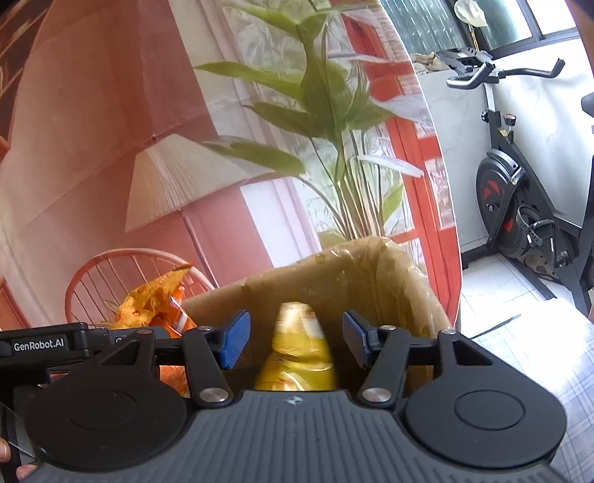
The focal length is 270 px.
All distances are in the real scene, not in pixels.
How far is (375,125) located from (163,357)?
0.472 meters

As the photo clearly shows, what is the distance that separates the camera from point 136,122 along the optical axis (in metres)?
0.377

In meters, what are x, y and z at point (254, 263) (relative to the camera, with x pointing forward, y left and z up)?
(0.487, 0.071, -0.030)

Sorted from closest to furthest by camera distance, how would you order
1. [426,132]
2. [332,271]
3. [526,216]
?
[332,271] < [426,132] < [526,216]

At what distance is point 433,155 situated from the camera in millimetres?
466

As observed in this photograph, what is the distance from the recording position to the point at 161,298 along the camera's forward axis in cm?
18.6

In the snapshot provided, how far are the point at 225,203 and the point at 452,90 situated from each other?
1343 millimetres

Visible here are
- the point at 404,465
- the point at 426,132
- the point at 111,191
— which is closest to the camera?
the point at 404,465

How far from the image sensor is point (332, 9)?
360 mm

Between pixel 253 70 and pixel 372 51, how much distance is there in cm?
21.8

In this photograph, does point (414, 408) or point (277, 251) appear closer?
point (414, 408)

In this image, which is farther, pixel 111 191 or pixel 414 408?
pixel 111 191

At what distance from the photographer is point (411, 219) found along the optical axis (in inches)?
19.41

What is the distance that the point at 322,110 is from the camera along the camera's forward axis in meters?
0.418

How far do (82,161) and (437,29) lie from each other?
72.29 inches

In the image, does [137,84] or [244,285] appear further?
[137,84]

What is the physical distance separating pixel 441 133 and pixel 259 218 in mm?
1218

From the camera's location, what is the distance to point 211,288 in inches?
19.25

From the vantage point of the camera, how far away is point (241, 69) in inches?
14.95

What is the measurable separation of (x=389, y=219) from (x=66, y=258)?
0.641m

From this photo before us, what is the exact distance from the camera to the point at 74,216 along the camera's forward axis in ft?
1.317

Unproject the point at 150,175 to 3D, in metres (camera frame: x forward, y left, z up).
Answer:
(0.409, 0.240, 0.120)

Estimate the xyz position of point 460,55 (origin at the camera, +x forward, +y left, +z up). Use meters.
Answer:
(0.799, -0.700, 0.806)
